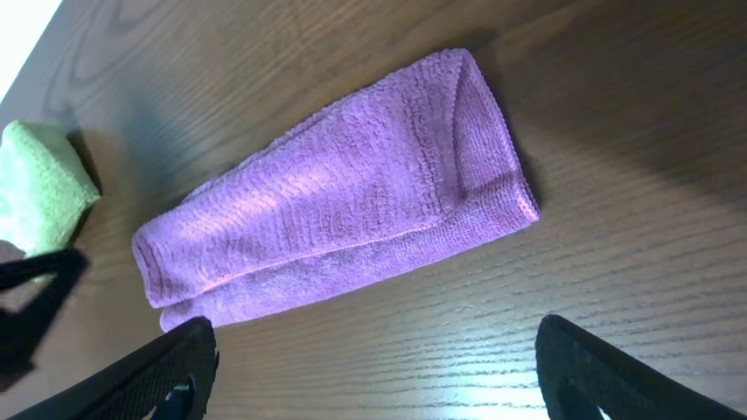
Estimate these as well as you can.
1. How wide do my fingers need to spread to hold the purple cloth? Answer in centimetres.
10.6 centimeters
